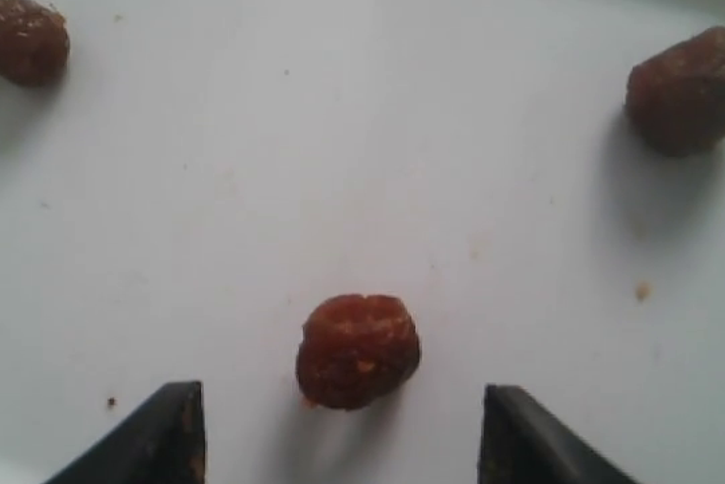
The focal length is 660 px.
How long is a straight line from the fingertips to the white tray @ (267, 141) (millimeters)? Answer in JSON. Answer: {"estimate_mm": 80}
